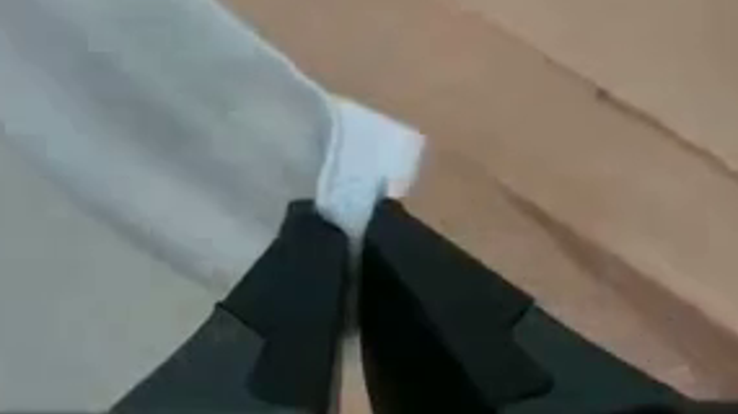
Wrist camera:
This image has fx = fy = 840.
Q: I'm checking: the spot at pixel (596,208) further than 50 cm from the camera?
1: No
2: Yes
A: 1
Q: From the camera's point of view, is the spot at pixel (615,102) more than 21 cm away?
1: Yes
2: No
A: 1
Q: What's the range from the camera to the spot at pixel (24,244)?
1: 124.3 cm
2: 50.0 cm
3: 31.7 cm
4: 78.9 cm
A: 3
